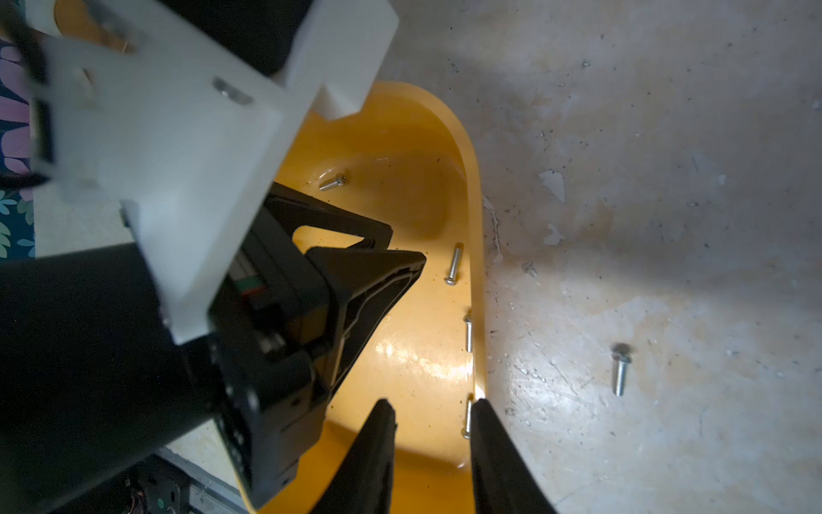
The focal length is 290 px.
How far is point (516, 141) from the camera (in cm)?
17.4
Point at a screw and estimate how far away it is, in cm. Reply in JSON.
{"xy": [458, 249], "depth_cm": 18.8}
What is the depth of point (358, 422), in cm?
22.5
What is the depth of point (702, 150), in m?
0.14
